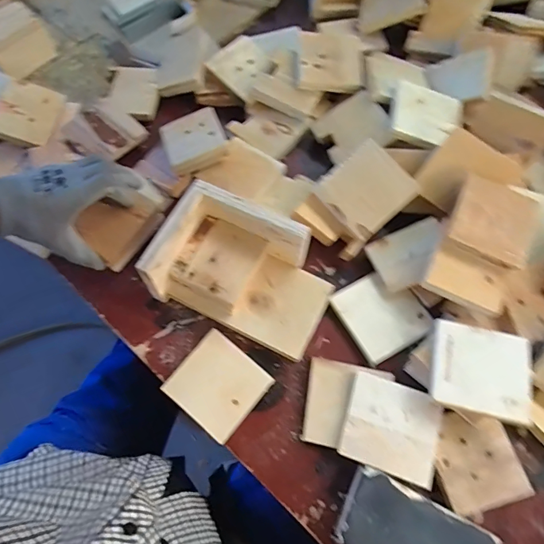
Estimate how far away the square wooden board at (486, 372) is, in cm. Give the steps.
Edges: (430, 364), (532, 386)
Real size ≈ 10.7 cm
Size in pixels = sqrt((532 - 430)^2 + (386 - 364)^2) = 104 px
Focal length ≈ 430 px
Depth = focal length * real size / size in pixels = 430 * 10.7 / 104 = 44.2 cm
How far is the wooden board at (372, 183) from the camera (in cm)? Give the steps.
Edges: (338, 230), (407, 172)
Real size ≈ 11.0 cm
Size in pixels = sqrt((407 - 338)^2 + (230 - 172)^2) = 90 px
Depth = focal length * real size / size in pixels = 430 * 11.0 / 90 = 52.6 cm
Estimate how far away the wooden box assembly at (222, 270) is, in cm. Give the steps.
Edges: (156, 232), (326, 307)
Real size ≈ 21.3 cm
Size in pixels = sqrt((326 - 156)^2 + (307 - 232)^2) = 186 px
Depth = focal length * real size / size in pixels = 430 * 21.3 / 186 = 49.2 cm
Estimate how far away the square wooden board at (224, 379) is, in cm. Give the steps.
Edges: (186, 357), (249, 413)
Real size ≈ 9.6 cm
Size in pixels = sqrt((249 - 186)^2 + (413 - 357)^2) = 84 px
Depth = focal length * real size / size in pixels = 430 * 9.6 / 84 = 49.1 cm
